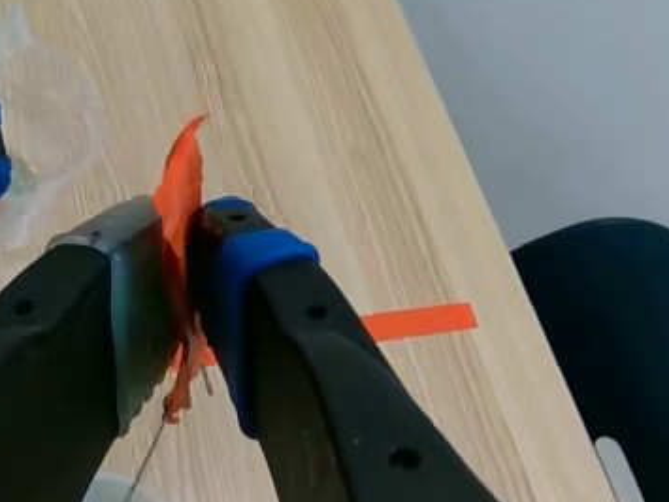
The image puts point (x=603, y=414) at a depth of 61 cm.
Looking through the camera, point (x=268, y=429) is about 10 cm away.
The camera is separated from point (x=347, y=289) by 50 cm.
Relative to the camera, point (x=185, y=68) sits at a depth of 51 cm.
Looking through the camera, point (x=549, y=146) is about 109 cm away.
The distance between the camera and point (x=664, y=438) comes out to 58 cm.
